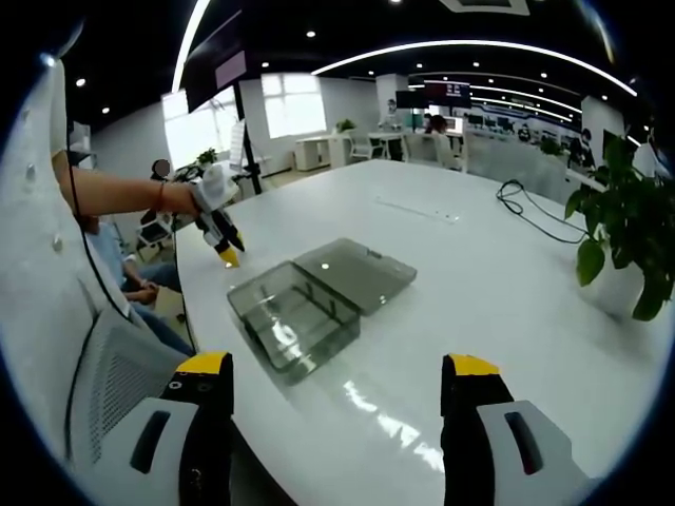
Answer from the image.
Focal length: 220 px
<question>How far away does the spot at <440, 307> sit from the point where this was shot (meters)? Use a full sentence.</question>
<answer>In this image, the depth of the spot at <440, 307> is roughly 0.29 m.</answer>
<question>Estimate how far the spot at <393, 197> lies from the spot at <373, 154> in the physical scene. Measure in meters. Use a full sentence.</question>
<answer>The estimated distance from the spot at <393, 197> to the spot at <373, 154> is 3.09 m.</answer>
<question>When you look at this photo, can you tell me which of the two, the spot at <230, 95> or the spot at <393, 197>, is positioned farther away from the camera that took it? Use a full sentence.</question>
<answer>Comparing the spot at <230, 95> with the spot at <393, 197>, the object at greater depth is the spot at <230, 95>.</answer>
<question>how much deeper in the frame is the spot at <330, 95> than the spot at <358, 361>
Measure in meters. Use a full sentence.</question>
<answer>The spot at <330, 95> is more remote from the camera than the spot at <358, 361> by 4.61 m.</answer>
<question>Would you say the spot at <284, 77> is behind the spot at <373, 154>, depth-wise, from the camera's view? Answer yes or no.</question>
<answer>yes</answer>
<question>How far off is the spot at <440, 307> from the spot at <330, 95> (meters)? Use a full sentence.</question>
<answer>distance from the spot at <330, 95> to the spot at <440, 307> is roughly 6.38 m</answer>
